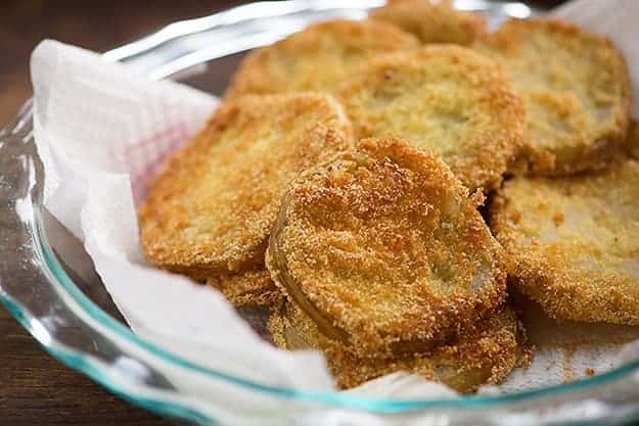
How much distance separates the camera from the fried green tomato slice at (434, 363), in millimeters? 386 millimeters
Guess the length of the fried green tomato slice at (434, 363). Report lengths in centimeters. 7.2 centimeters
